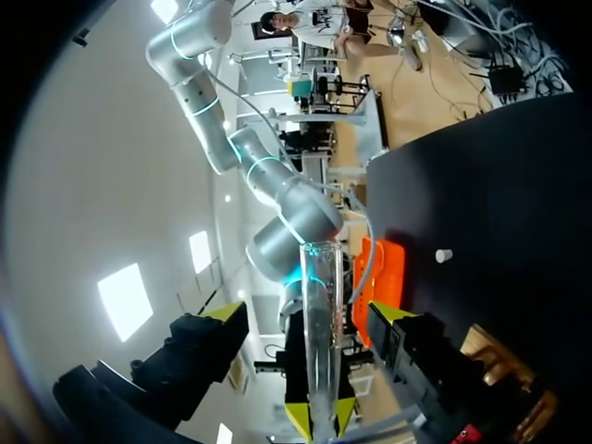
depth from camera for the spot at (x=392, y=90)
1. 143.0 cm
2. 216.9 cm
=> 1
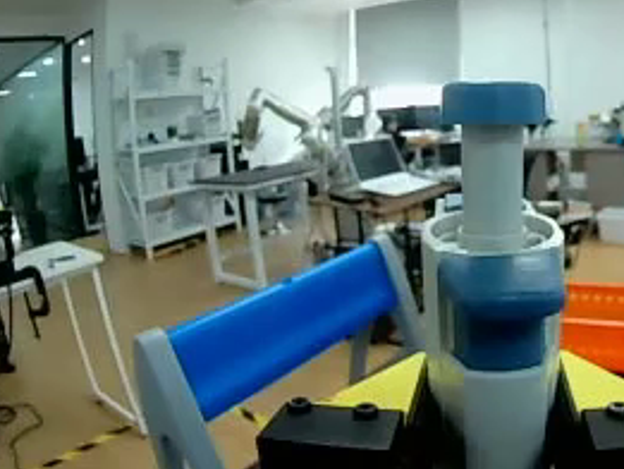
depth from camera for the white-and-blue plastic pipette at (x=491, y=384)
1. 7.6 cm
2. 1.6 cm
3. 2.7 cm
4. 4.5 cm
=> 1
